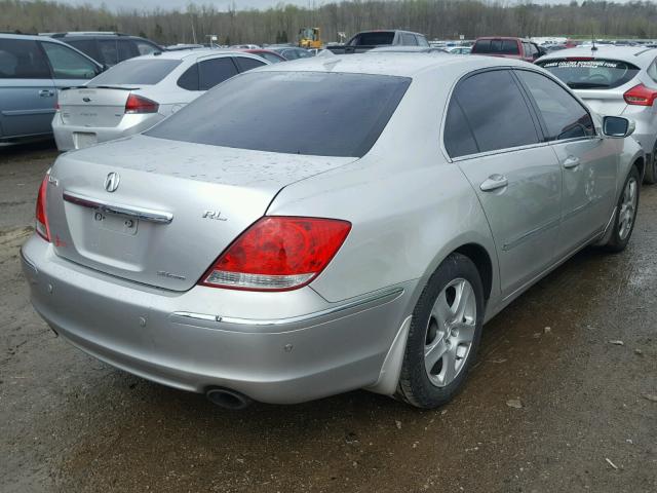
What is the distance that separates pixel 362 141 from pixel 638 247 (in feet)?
12.0

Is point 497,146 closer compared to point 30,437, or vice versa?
point 30,437

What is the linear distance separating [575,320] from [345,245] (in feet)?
7.40

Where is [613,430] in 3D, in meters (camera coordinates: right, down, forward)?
(1.24, 0.80, 2.75)

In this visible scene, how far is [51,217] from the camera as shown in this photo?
8.91 feet

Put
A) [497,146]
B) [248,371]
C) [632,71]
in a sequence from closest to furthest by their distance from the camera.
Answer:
[248,371] < [497,146] < [632,71]

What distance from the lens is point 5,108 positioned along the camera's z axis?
8.99 metres

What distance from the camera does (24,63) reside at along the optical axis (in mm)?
9570

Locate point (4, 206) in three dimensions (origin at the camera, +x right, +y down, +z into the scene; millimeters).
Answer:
(-3455, -422, 6758)

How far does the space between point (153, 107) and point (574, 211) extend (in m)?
5.27

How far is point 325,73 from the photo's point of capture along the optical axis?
3.33 m

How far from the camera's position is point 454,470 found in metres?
2.50

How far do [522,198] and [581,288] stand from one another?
1.52 metres

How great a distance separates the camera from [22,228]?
5.87 metres

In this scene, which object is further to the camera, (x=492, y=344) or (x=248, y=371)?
(x=492, y=344)

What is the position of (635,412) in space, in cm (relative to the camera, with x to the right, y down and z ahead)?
(141, 76, 290)

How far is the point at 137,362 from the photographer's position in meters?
2.38

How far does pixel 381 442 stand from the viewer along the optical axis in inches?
106

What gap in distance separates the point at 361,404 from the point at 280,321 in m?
1.04

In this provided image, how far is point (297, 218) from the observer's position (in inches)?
85.9

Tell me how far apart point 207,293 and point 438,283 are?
39.3 inches

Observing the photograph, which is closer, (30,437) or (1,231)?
(30,437)

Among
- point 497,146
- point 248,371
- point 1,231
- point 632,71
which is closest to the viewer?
point 248,371
